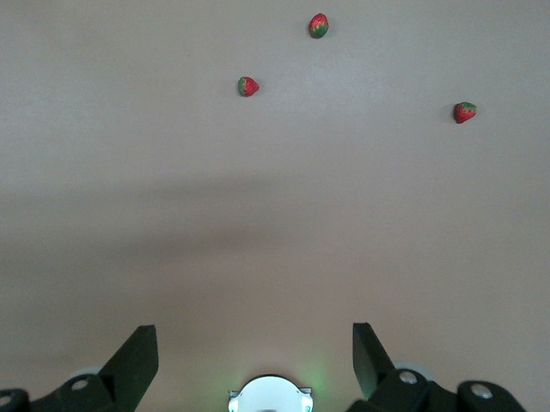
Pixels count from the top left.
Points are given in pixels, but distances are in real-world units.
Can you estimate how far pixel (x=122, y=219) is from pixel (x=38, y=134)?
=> approx. 217 millimeters
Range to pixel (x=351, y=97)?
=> approx. 595 millimeters
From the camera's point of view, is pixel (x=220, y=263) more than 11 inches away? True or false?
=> true
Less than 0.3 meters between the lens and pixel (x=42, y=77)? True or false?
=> false
